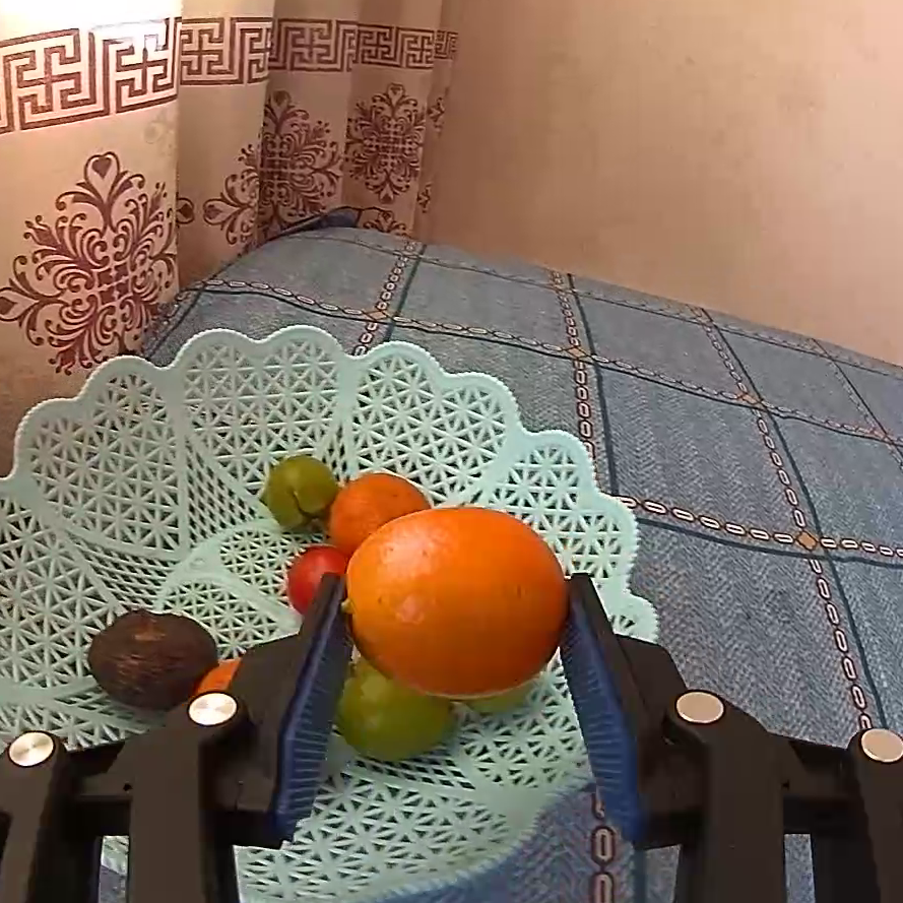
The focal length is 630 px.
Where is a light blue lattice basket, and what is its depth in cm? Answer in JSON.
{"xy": [128, 500], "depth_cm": 21.4}
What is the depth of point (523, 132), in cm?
99.5
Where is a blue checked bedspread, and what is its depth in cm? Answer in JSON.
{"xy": [827, 505], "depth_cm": 31.4}
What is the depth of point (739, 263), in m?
1.055
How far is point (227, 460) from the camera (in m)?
0.245
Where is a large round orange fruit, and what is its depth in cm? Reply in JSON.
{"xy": [455, 596], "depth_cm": 10.2}
